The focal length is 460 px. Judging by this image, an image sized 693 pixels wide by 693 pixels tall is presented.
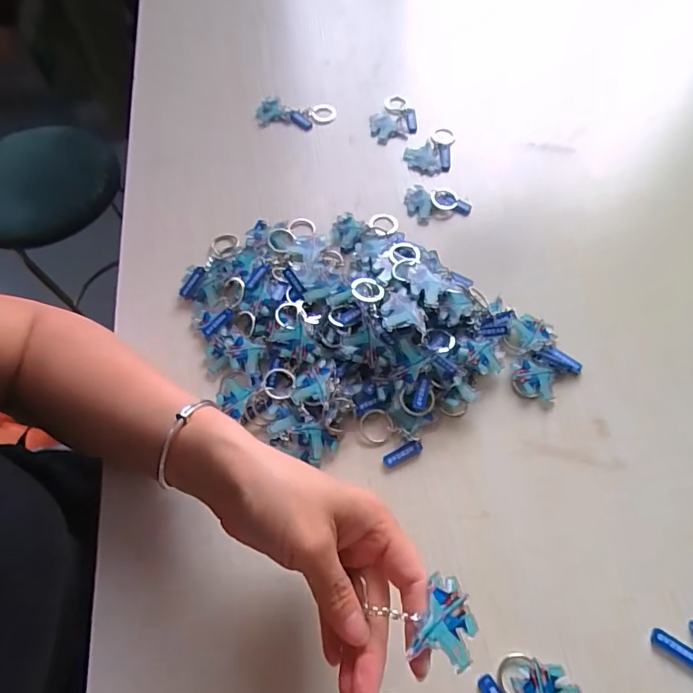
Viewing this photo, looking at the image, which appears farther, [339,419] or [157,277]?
[157,277]

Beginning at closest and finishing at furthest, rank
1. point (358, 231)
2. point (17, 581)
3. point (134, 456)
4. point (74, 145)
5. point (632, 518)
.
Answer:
point (17, 581) < point (134, 456) < point (632, 518) < point (358, 231) < point (74, 145)

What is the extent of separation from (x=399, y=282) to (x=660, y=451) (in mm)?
225

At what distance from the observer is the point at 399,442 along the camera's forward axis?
0.328m

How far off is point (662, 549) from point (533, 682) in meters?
0.121

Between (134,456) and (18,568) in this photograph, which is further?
(134,456)

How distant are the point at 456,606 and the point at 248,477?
0.399ft

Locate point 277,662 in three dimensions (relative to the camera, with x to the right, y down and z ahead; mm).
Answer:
(-41, 189, 275)

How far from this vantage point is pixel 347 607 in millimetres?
226

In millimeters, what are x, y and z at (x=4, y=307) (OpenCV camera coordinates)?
(-218, -25, 293)

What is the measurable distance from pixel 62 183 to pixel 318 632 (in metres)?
1.030

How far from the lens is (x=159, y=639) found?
27.9cm

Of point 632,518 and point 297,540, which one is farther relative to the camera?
point 632,518

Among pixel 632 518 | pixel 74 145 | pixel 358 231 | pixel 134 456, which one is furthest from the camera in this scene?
pixel 74 145

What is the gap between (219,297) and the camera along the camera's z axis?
1.275 ft

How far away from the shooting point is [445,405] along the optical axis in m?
0.339

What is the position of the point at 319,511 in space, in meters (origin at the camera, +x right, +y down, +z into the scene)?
(-0.013, 0.081, 0.225)

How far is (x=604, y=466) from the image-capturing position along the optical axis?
12.90 inches

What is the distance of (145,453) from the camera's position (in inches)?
10.84

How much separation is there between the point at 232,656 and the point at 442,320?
0.860 feet

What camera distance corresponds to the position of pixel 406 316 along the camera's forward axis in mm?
339

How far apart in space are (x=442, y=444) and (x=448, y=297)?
0.112 meters

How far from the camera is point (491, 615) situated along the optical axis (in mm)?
283
